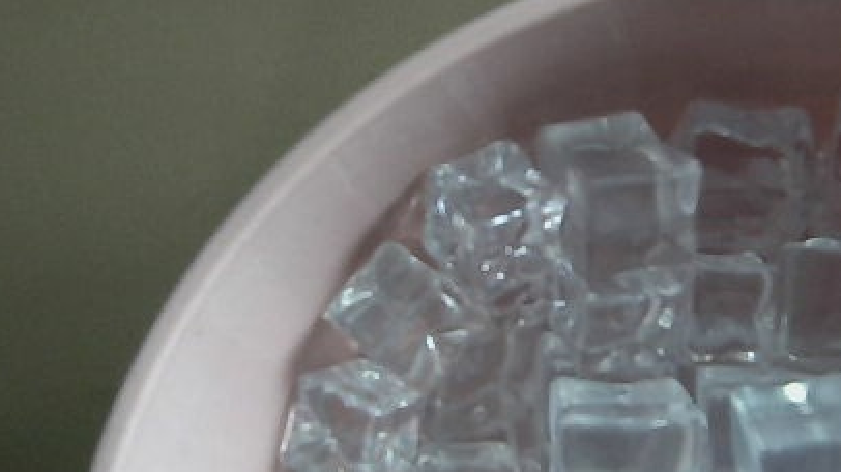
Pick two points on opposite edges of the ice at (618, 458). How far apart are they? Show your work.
True size ≈ 2.6 cm
Edge pixels: (552, 458), (703, 458)
Apparent size = 703 − 552 = 151 px
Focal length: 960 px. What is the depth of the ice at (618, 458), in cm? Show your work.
Depth = focal length × true size ÷ apparent size = 960 × 2.6 ÷ 151 = 16.5 cm
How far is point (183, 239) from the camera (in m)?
0.222
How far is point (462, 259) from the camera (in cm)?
16.7
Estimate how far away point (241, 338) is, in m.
0.143
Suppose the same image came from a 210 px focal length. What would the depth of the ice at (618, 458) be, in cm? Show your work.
Depth = focal length × true size ÷ apparent size = 210 × 2.6 ÷ 151 = 3.6 cm
